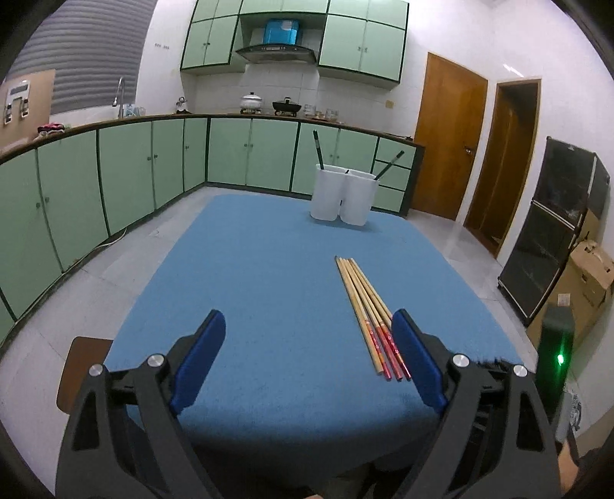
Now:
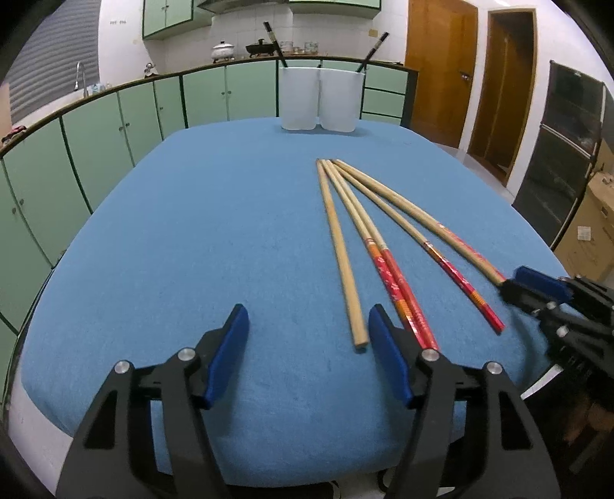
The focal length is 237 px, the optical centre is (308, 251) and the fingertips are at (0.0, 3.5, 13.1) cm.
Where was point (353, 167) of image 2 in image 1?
[360, 270]
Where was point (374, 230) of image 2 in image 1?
[371, 315]
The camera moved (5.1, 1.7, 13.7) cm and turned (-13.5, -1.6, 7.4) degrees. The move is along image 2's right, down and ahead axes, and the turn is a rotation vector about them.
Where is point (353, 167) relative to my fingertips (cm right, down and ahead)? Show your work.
In image 1: (360, 270)
Lens distortion: too large to triangulate
Estimated depth ≈ 25.4 cm
Right of the camera ≈ 5.1 cm
Down from the camera ≈ -9.5 cm
Offset = (right, down, depth) - fingertips = (5.1, -9.5, 25.4) - (0.0, 3.5, 13.1) = (5.1, -13.0, 12.3) cm
Would closing now pinch that exact spot? no
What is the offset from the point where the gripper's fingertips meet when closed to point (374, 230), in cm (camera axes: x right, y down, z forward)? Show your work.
In image 1: (371, 315)
Lens distortion: too large to triangulate
Estimated depth ≈ 17.4 cm
Right of the camera ≈ 5.0 cm
Down from the camera ≈ -1.6 cm
Offset = (right, down, depth) - fingertips = (5.0, -1.6, 17.4) - (0.0, 3.5, 13.1) = (5.0, -5.1, 4.3) cm
Would closing now pinch that exact spot? no
